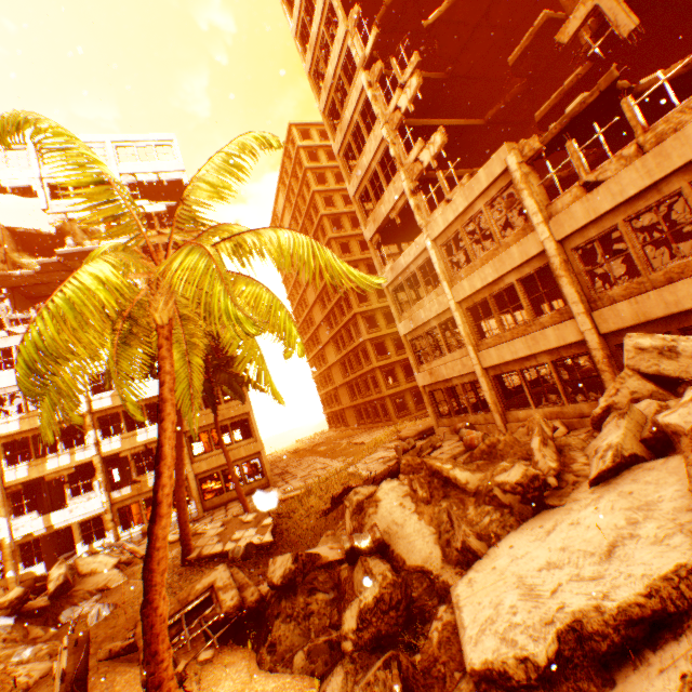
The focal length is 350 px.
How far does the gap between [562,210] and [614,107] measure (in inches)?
140

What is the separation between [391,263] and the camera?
19062mm

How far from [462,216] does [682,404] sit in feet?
33.7

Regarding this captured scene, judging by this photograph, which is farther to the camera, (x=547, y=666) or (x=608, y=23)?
(x=608, y=23)

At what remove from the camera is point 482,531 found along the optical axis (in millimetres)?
6359

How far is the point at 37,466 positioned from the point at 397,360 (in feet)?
97.6

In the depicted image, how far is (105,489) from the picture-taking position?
72.1 ft

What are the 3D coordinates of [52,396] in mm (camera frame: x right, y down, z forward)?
(-4120, 706, 4855)

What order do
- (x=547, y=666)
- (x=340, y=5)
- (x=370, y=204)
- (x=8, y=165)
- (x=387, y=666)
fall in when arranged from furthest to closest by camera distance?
(x=370, y=204), (x=8, y=165), (x=340, y=5), (x=387, y=666), (x=547, y=666)

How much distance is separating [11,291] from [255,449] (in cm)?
2342

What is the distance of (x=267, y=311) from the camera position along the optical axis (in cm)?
606

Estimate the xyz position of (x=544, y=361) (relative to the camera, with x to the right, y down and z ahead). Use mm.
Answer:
(6823, 539, 11898)

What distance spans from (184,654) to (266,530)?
626 cm

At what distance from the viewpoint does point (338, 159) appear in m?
21.4

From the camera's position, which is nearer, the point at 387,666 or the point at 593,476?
the point at 387,666

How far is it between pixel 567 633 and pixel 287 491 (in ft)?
61.8

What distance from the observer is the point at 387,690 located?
4410 mm

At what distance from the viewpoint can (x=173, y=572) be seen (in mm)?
12289

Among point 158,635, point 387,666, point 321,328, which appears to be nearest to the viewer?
point 387,666

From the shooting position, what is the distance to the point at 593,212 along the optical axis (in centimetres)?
930

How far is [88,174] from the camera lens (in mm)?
5434

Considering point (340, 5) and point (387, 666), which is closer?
point (387, 666)

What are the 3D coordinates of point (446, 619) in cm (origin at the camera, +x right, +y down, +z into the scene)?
(149, 407, 516)
